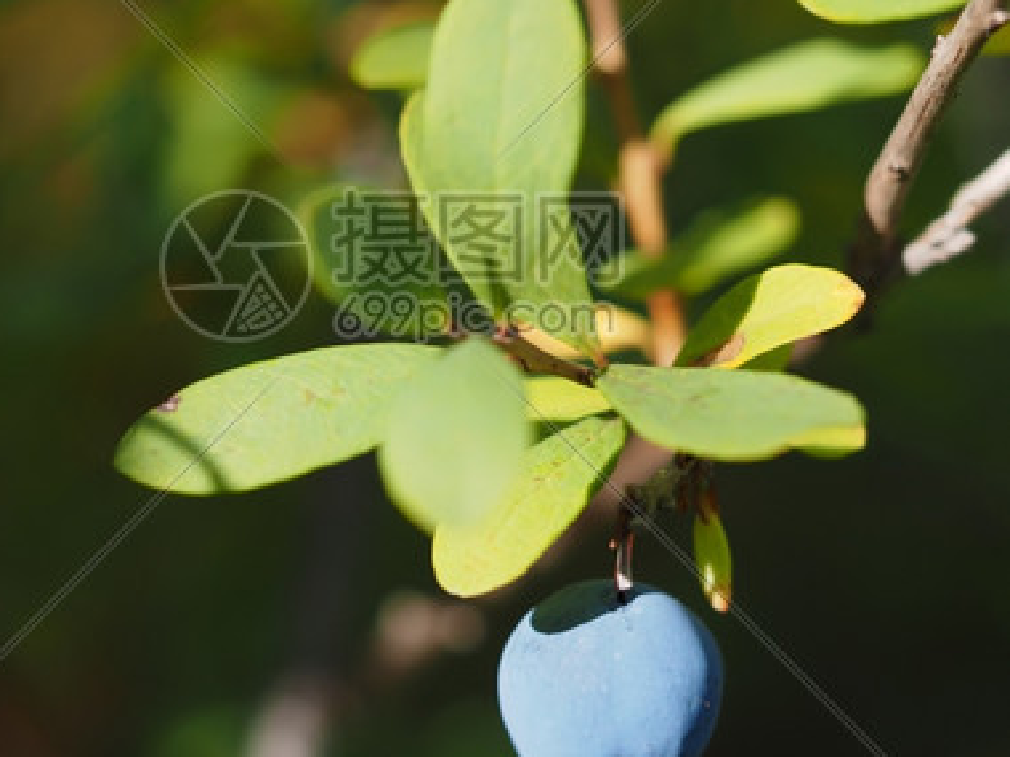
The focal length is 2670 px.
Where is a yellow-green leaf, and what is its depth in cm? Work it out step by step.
Pixel: (530, 508)
Endpoints: (445, 590), (620, 420)
Span in pixels = √((620 - 445)² + (590 - 420)²) = 244 px
Actual span ≈ 1.0 cm
Distance = focal length · actual span / span in pixels = 2670 · 1.0 / 244 = 10.9 cm
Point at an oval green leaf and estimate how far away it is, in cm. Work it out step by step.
Pixel: (269, 420)
Endpoints: (118, 468), (437, 359)
Span in pixels = √((437 - 118)² + (468 - 359)²) = 337 px
Actual span ≈ 1.4 cm
Distance = focal length · actual span / span in pixels = 2670 · 1.4 / 337 = 11.1 cm
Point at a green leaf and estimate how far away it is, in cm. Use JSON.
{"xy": [503, 126], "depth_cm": 11.5}
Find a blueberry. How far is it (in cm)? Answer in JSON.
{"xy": [609, 691], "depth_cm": 11.5}
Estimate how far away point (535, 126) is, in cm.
11.5
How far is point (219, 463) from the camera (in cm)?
10.7
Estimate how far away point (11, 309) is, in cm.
18.1
